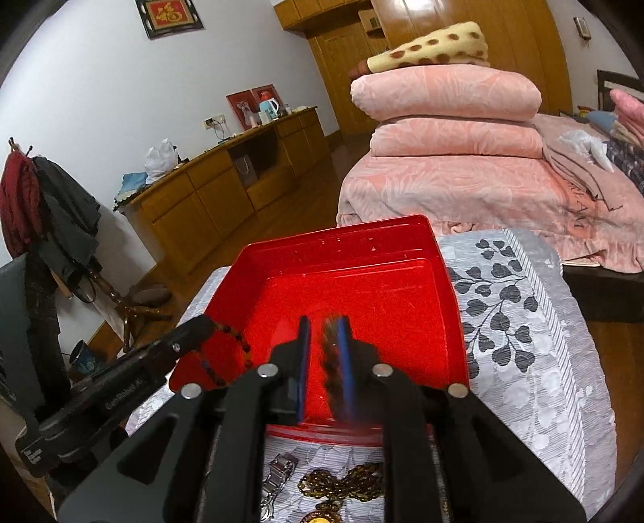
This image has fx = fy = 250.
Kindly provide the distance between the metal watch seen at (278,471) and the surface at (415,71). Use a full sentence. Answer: The estimated distance from the surface at (415,71) to the metal watch seen at (278,471) is 93.8 centimetres.
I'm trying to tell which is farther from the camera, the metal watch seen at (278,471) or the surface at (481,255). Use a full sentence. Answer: Of the metal watch seen at (278,471) and the surface at (481,255), the one farther from the camera is the surface at (481,255).
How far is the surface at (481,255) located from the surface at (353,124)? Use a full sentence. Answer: The distance of the surface at (481,255) from the surface at (353,124) is about 387.9 centimetres.
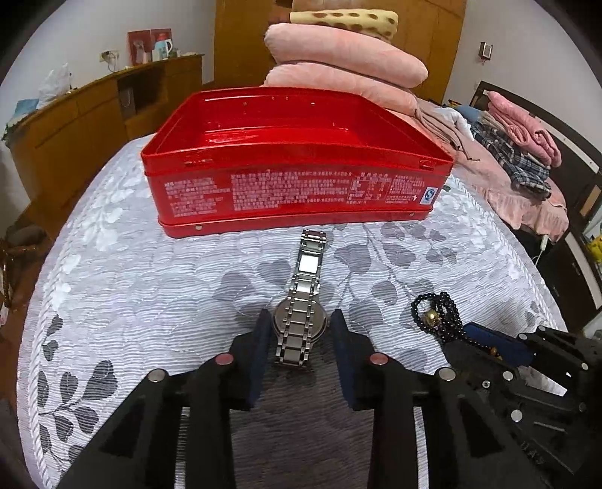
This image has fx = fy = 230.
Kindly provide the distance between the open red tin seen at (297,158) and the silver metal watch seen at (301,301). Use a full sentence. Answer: The estimated distance from the silver metal watch seen at (301,301) to the open red tin seen at (297,158) is 8.4 centimetres.
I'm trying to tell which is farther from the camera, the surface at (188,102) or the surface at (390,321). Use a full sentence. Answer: Of the surface at (188,102) and the surface at (390,321), the one farther from the camera is the surface at (188,102).
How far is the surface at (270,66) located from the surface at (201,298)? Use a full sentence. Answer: The distance of the surface at (270,66) from the surface at (201,298) is about 386.5 centimetres.
